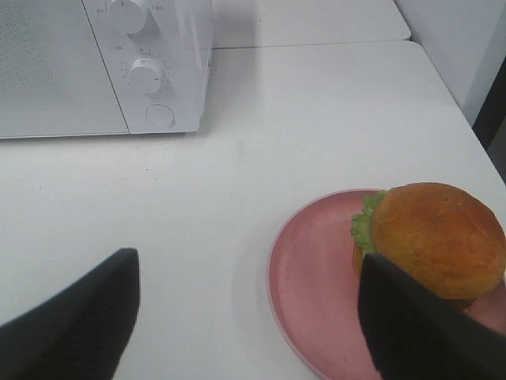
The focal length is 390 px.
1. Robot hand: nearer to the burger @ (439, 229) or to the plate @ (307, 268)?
The burger.
